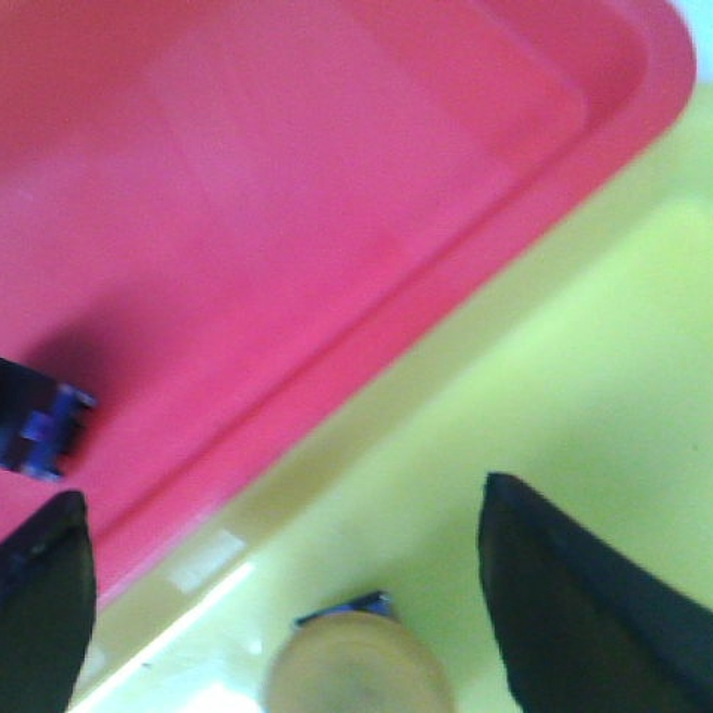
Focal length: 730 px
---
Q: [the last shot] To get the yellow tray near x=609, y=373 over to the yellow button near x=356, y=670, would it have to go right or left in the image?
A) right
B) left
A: B) left
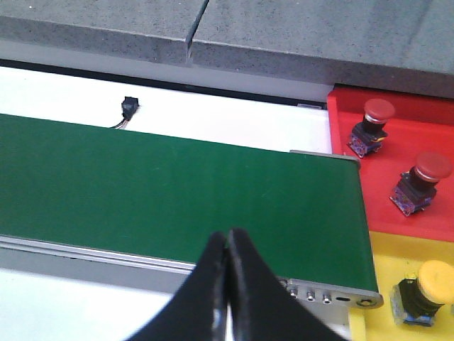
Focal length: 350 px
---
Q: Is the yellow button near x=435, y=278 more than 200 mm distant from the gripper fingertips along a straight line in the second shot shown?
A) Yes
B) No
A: A) Yes
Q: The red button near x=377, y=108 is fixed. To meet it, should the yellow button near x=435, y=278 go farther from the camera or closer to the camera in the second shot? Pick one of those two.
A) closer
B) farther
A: B) farther
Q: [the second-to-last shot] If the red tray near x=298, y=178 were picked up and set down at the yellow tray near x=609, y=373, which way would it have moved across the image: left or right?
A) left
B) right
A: B) right
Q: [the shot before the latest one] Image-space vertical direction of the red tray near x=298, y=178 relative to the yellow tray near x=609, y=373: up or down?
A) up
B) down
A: A) up
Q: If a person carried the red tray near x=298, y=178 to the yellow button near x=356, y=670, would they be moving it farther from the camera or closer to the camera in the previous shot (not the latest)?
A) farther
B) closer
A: B) closer
